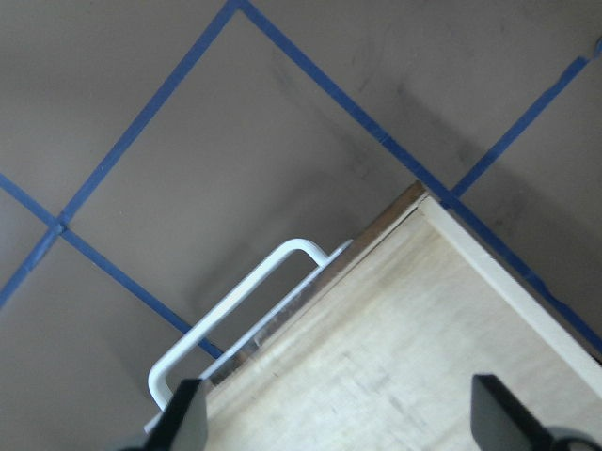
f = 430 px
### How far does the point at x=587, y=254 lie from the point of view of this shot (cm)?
The depth is 38.7 cm.

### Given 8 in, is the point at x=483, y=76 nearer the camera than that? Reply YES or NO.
NO

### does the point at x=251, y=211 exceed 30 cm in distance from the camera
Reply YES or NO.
YES

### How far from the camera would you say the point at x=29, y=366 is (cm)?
40.4 cm.

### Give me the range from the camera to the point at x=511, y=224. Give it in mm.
Its depth is about 381 mm.

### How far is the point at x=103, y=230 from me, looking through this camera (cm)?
I'd say 37.9 cm.

